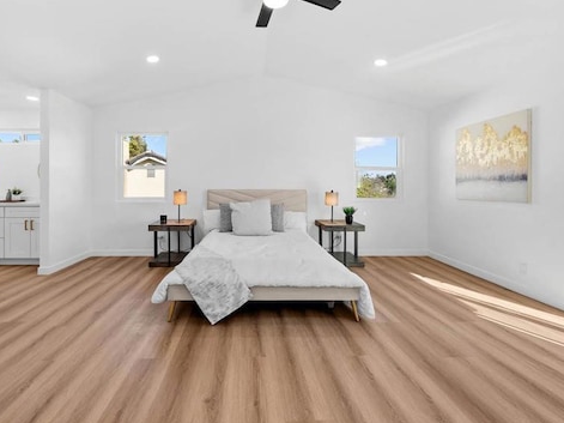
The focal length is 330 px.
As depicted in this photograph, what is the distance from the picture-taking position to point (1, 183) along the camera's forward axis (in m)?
5.00

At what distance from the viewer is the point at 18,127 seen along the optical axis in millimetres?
5088

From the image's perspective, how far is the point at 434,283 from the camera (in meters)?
4.04

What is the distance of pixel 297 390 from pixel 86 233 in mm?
4544

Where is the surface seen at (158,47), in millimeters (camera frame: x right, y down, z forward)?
(-1396, -1854, 3496)

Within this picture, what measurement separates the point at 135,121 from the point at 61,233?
6.75 ft

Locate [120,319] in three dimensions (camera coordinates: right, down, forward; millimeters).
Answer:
(-1381, 911, 2726)

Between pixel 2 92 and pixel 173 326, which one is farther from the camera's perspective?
pixel 2 92

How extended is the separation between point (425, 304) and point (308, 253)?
3.99ft

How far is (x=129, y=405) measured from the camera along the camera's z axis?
65.5 inches

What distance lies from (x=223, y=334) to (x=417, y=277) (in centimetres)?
277

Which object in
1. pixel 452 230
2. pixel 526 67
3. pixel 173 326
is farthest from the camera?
pixel 452 230

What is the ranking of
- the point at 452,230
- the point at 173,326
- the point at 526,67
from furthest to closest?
1. the point at 452,230
2. the point at 526,67
3. the point at 173,326

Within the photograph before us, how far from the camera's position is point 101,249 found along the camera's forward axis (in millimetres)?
5147

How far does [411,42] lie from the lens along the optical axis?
343 centimetres

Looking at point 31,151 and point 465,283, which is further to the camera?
point 31,151

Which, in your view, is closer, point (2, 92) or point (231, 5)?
point (231, 5)

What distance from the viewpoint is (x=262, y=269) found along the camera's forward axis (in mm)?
2864

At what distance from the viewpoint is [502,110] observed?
394cm

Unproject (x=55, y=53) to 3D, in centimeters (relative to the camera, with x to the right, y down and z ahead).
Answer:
(-233, -163, 311)

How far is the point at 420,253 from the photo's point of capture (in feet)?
18.4

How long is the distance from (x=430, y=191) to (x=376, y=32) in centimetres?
299

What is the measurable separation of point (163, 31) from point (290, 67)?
2.07 meters
